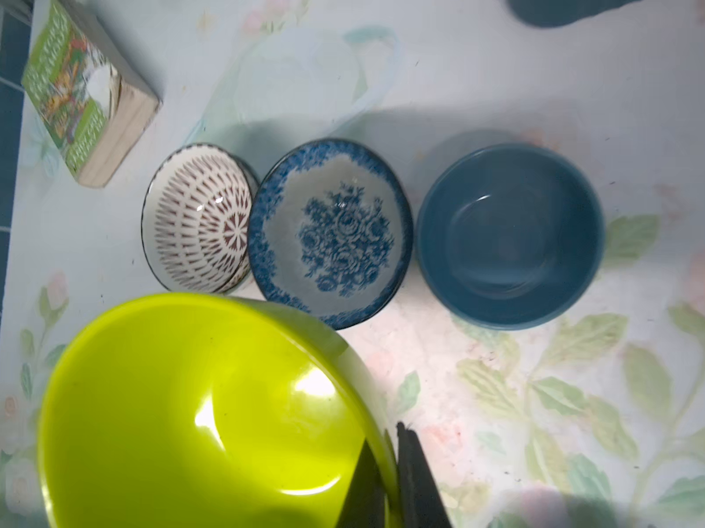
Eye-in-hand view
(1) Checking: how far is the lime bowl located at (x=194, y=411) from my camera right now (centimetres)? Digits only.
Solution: 12.4
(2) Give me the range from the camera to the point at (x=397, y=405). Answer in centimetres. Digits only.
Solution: 24.5
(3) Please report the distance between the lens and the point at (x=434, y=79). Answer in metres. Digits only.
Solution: 0.257
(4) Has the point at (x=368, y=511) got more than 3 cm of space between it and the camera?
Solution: Yep
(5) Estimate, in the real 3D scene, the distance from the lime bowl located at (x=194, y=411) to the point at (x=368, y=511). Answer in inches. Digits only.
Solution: 3.6
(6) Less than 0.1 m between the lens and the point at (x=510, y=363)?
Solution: Nope
